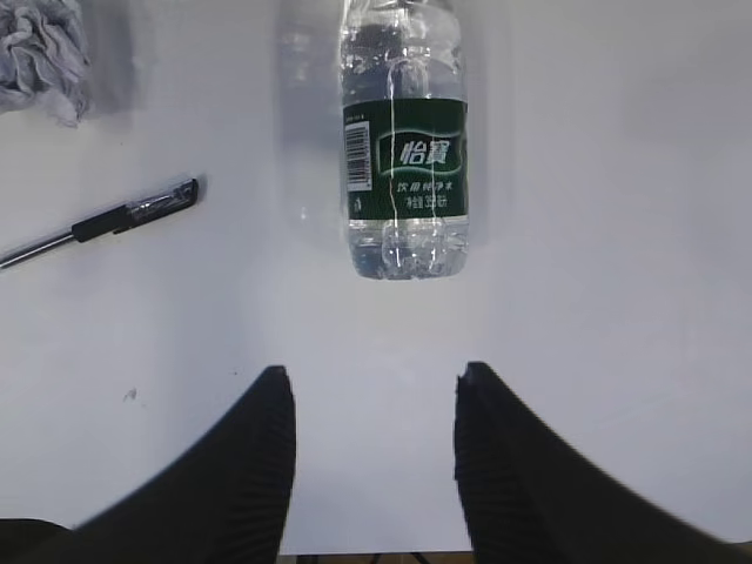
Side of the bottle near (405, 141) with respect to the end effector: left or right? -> Right
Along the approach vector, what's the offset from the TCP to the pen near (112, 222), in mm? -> About 189 mm
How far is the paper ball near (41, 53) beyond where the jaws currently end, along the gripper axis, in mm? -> About 189 mm
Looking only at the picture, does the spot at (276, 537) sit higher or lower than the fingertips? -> Lower
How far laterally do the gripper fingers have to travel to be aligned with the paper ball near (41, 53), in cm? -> Left 15.0 cm
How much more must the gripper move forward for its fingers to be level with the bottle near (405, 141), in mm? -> About 158 mm
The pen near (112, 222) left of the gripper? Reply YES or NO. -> YES
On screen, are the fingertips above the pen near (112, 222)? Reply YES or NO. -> NO
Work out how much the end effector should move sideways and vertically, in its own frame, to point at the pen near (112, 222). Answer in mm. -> Left 134 mm and down 35 mm
